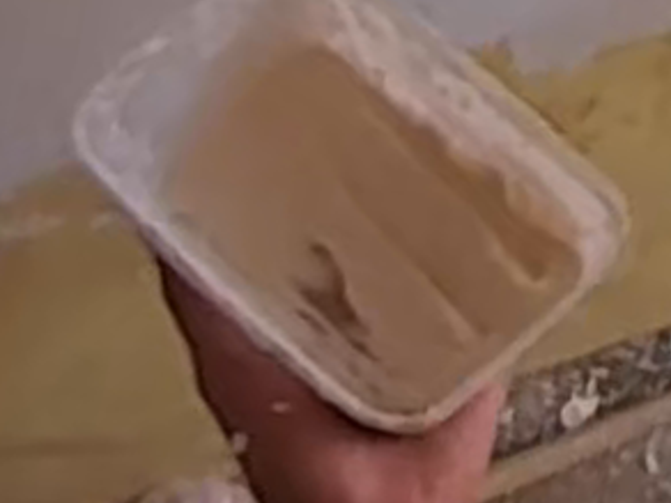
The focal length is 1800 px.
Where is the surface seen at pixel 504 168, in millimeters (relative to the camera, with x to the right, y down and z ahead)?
(58, -29, 621)

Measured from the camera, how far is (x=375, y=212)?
0.64 metres

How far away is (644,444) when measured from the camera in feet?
5.38

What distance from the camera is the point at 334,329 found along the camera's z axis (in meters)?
0.62

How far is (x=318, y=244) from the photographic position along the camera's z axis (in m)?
0.64

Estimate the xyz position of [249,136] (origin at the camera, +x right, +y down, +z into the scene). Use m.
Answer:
(-0.030, -0.041, 0.654)

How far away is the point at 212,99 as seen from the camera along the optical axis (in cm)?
64.9

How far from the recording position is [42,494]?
1660 mm

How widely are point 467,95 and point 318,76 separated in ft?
0.20

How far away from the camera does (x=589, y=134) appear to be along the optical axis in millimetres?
1130

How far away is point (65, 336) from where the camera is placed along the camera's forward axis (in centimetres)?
132.6

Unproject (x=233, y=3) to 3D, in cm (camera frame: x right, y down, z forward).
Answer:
(-3.5, -8.6, 63.3)

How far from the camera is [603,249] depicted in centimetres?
59.6
